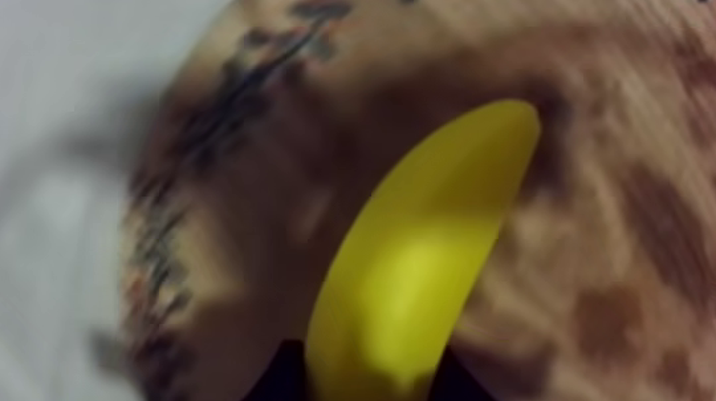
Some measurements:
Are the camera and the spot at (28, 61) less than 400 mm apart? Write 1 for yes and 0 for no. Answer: 1
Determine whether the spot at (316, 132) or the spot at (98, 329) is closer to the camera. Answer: The spot at (316, 132)
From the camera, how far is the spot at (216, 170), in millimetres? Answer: 177 mm
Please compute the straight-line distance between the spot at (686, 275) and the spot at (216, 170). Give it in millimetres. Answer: 185 mm
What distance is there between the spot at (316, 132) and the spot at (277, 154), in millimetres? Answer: 15 mm
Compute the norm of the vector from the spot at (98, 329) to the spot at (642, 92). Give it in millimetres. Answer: 237 mm
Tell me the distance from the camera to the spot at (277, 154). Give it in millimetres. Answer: 173 mm
